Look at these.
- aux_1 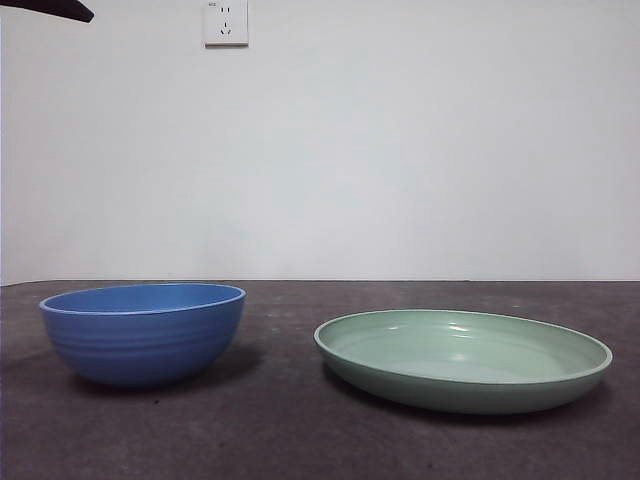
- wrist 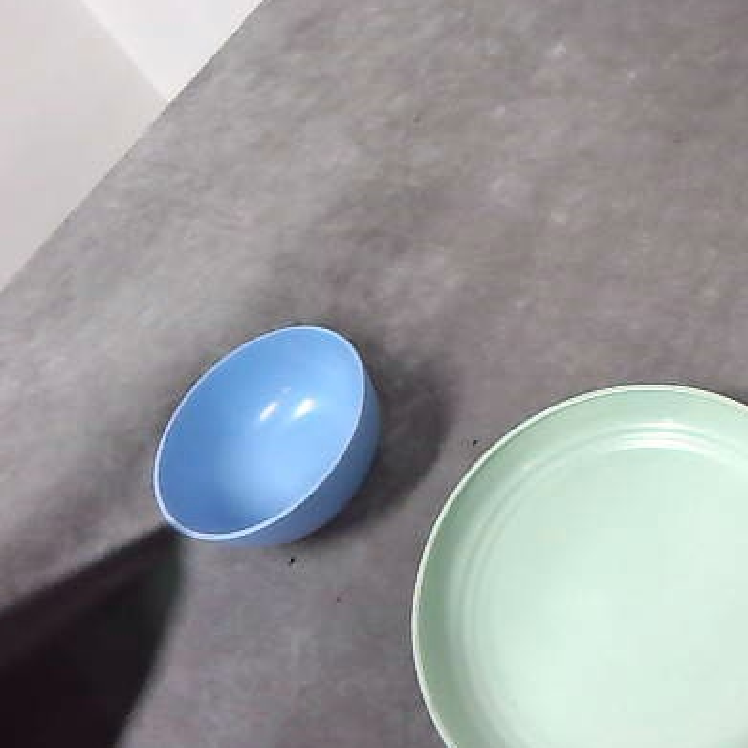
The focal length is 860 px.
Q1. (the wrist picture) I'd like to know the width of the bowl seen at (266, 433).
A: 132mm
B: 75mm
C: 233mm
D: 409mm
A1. A

